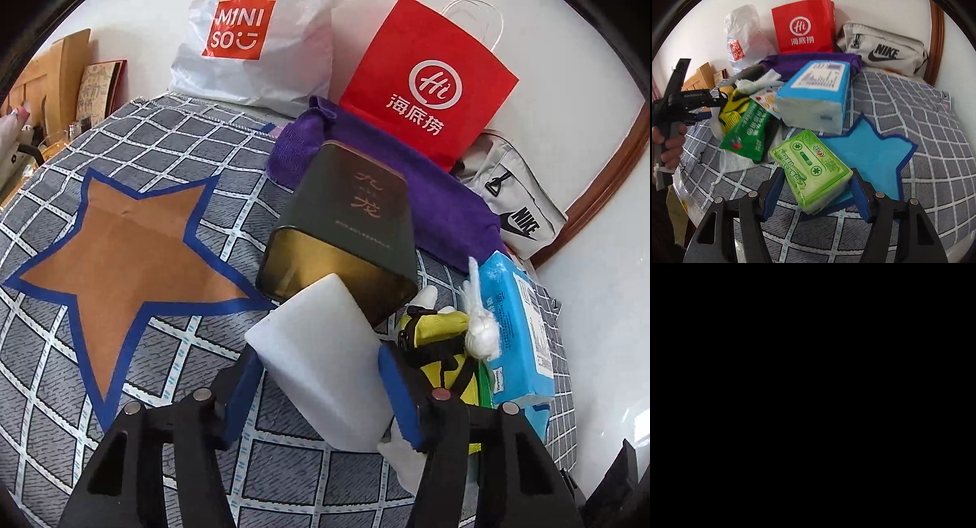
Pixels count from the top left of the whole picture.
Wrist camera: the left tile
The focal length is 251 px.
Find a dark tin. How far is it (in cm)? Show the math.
Position in the image: (345, 231)
Opposite edges: (285, 210), (417, 275)
Span in pixels = √((417 - 285)² + (275 - 210)²) = 147 px
Real span ≈ 7.5 cm
Distance from the camera = focal length × real span / span in pixels = 251 × 7.5 / 147 = 12.8 cm
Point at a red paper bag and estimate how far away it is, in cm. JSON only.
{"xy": [426, 81], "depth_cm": 25.9}
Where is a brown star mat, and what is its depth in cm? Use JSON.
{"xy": [125, 248], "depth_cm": 12.4}
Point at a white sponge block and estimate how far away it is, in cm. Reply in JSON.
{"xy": [320, 366], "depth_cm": 9.8}
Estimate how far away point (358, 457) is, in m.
0.117
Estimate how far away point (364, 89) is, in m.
0.297
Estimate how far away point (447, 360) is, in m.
0.126
